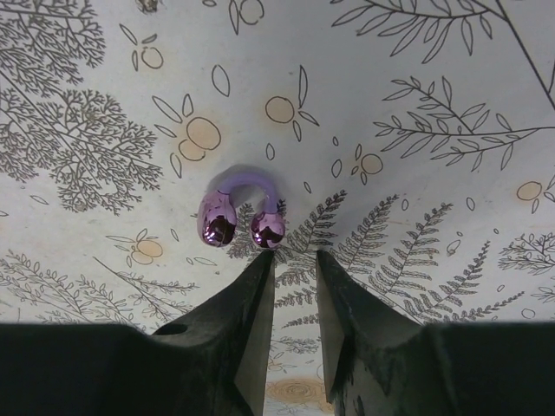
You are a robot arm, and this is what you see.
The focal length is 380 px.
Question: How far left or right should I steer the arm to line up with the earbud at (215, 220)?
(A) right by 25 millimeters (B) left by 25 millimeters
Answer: B

